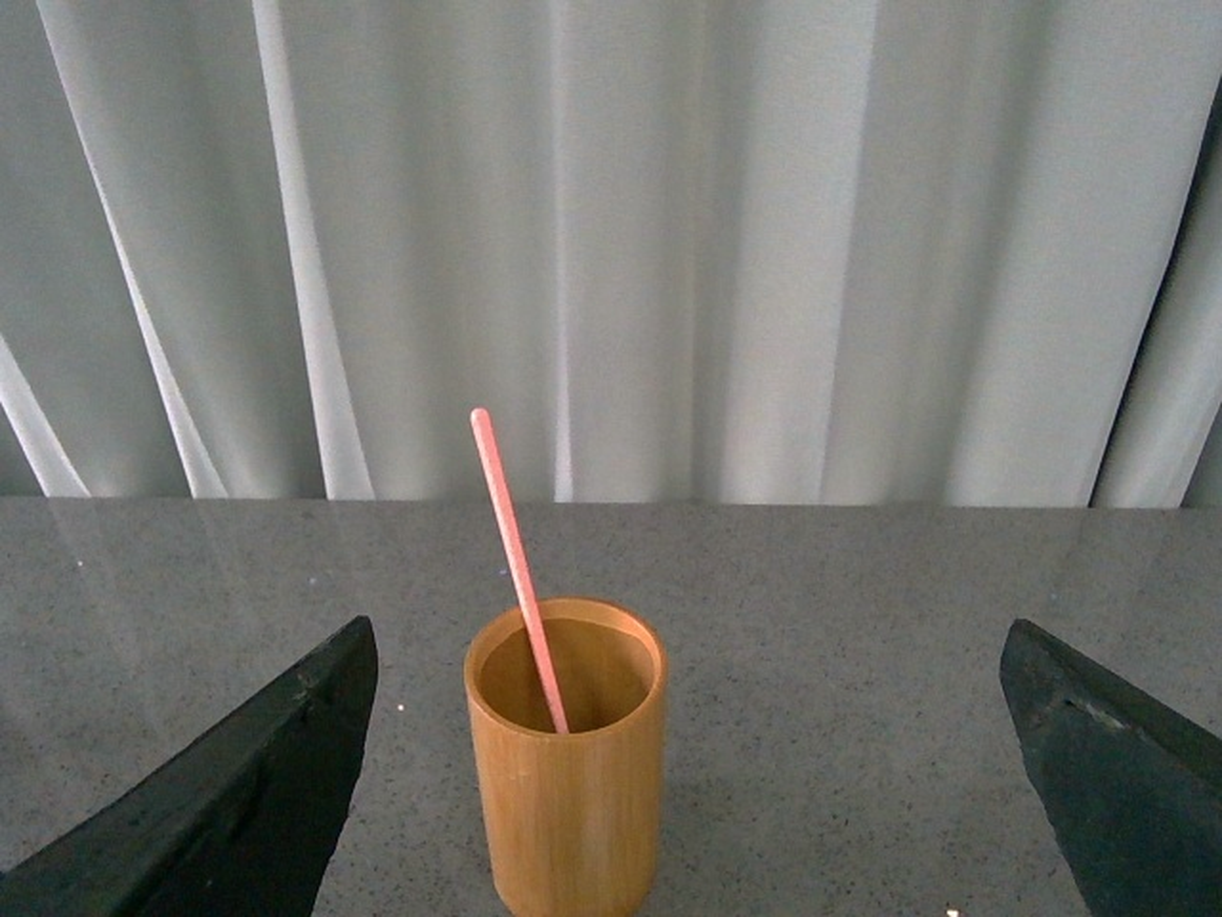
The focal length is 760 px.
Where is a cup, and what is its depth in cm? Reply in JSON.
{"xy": [569, 801], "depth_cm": 29.2}
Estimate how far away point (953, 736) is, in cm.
43.4
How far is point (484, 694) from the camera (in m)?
0.311
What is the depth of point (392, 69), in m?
0.497
